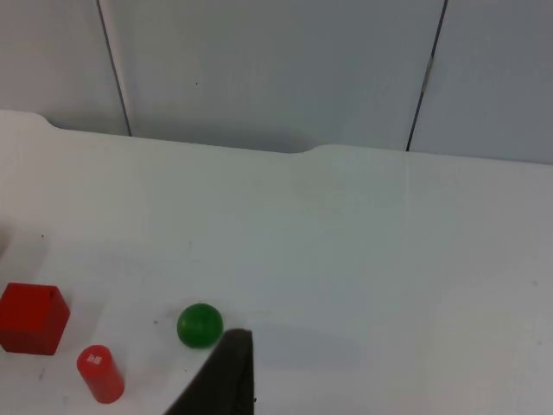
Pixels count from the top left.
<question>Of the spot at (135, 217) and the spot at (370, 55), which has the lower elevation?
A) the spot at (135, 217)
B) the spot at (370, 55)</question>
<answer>A</answer>
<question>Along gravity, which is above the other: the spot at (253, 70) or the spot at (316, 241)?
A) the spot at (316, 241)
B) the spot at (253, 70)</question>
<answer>B</answer>
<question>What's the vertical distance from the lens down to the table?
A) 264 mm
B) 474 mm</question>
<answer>B</answer>
